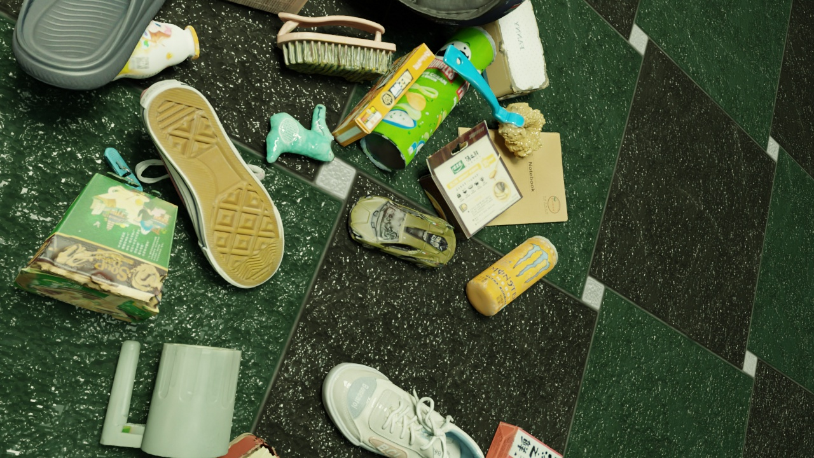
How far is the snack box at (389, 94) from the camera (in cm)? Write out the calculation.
Opposite edges: (426, 45), (339, 144)
Real size across the view ≈ 16.9 cm
Size in the image = sqrt((426 - 339)^2 + (144 - 45)^2) = 132 px
Focal length ≈ 580 px
Depth = focal length * real size / size in the image = 580 * 16.9 / 132 = 74.3 cm
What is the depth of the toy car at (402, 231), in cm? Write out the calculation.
Opposite edges: (349, 212), (455, 248)
Real size across the view ≈ 14.8 cm
Size in the image = sqrt((455 - 349)^2 + (248 - 212)^2) = 112 px
Depth = focal length * real size / size in the image = 580 * 14.8 / 112 = 76.6 cm
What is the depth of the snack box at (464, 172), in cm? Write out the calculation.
Opposite edges: (445, 145), (494, 219)
Real size across the view ≈ 12.4 cm
Size in the image = sqrt((494 - 445)^2 + (219 - 145)^2) = 89 px
Depth = focal length * real size / size in the image = 580 * 12.4 / 89 = 80.8 cm
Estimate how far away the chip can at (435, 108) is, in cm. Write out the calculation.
Opposite edges: (488, 33), (373, 164)
Real size across the view ≈ 23.5 cm
Size in the image = sqrt((488 - 373)^2 + (164 - 33)^2) = 174 px
Depth = focal length * real size / size in the image = 580 * 23.5 / 174 = 78.3 cm
